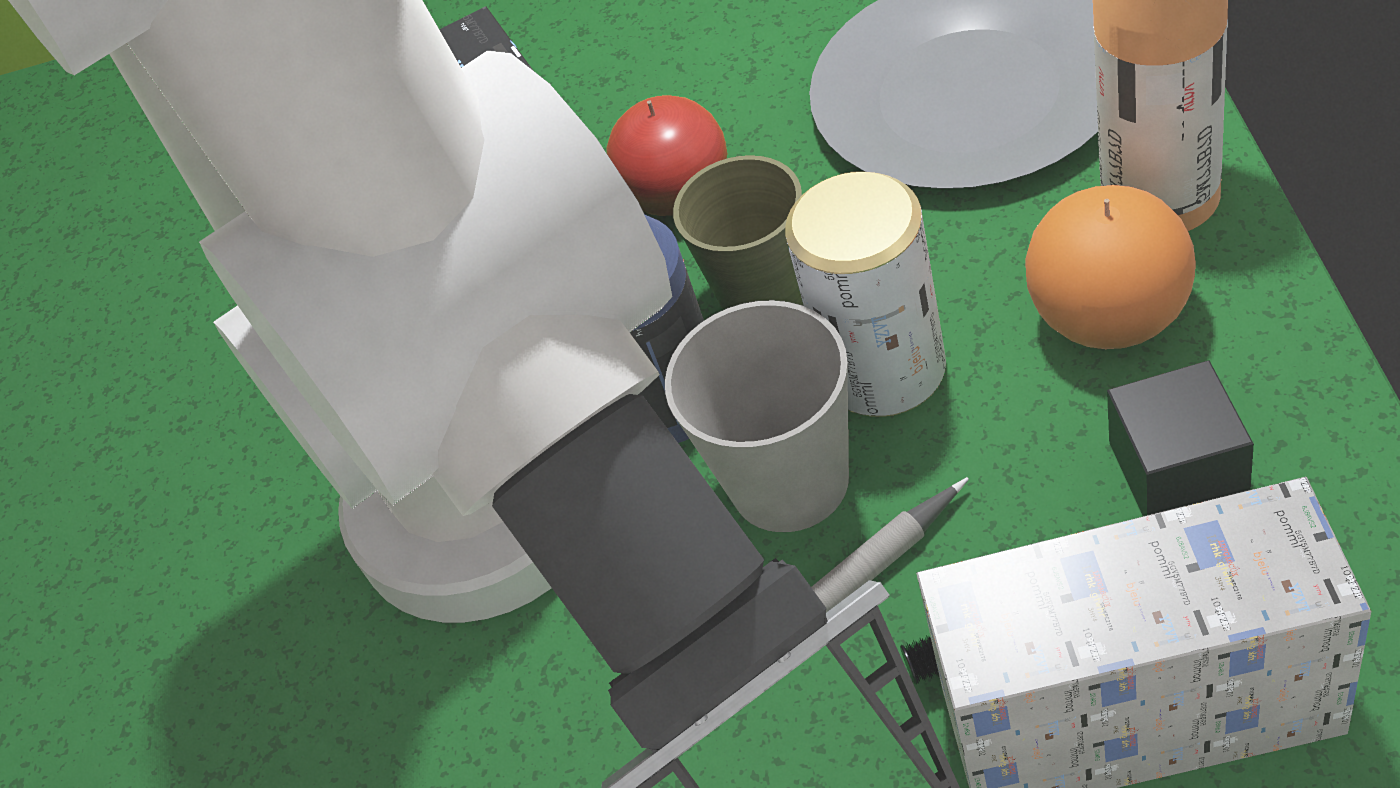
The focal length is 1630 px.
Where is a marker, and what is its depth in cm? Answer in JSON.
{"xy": [882, 549], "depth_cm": 79.0}
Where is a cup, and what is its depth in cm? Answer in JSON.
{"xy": [738, 218], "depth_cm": 91.3}
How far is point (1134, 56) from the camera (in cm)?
79.7
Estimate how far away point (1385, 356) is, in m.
1.603
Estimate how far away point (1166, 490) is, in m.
0.761
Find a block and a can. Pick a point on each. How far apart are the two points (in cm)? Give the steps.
Block: pixel (1179, 439), depth: about 75.5 cm
Can: pixel (871, 286), depth: about 77.3 cm
Offset across the image: about 15.8 cm
Depth offset = 77.3 - 75.5 = 1.8 cm
Straight-line distance = sqrt(offset across the image^2 + depth offset^2) = sqrt(15.8^2 + 1.8^2) = 15.9 cm
